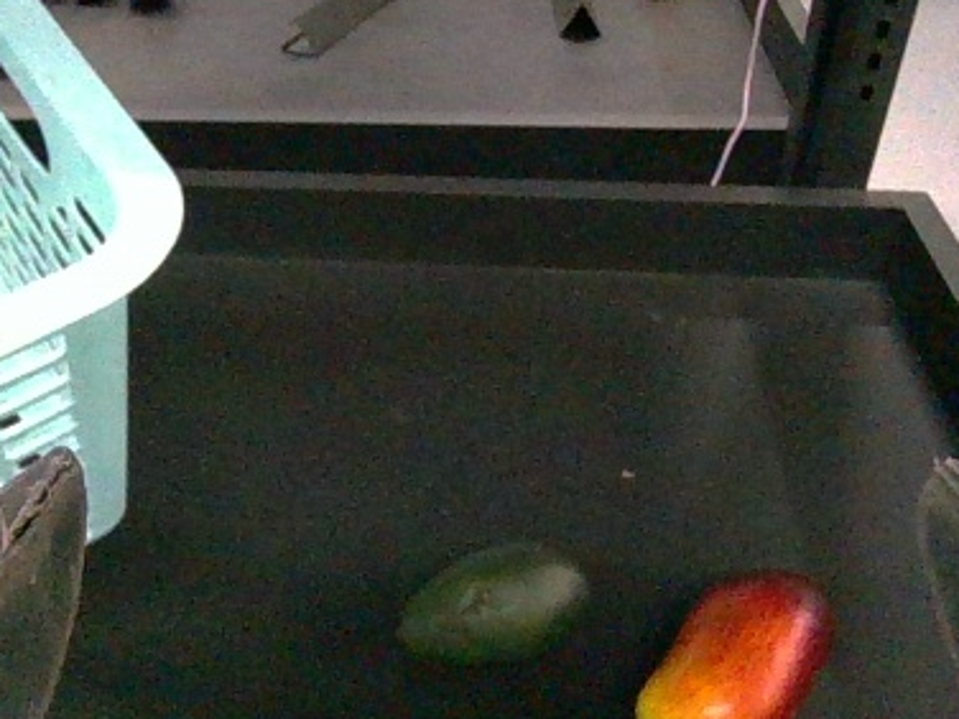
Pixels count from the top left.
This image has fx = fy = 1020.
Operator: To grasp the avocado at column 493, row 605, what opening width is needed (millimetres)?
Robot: I'd estimate 53 mm.
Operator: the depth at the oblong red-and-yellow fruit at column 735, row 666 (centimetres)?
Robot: Depth: 46.6 cm.
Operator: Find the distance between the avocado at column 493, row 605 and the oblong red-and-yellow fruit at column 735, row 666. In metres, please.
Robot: Best guess: 0.116 m.
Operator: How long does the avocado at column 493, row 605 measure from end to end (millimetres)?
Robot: About 93 mm, I think.
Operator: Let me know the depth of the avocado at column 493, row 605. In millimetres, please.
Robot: It's about 503 mm away.
